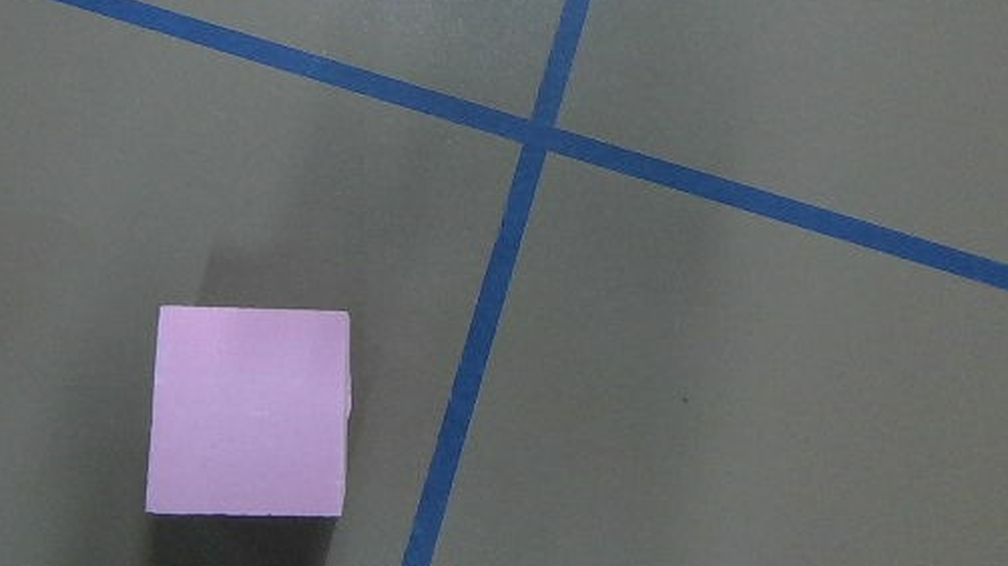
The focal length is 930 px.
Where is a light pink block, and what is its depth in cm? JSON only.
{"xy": [249, 382], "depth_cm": 29.2}
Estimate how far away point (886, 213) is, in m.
0.376
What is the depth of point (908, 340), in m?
0.366
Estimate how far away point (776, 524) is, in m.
0.350
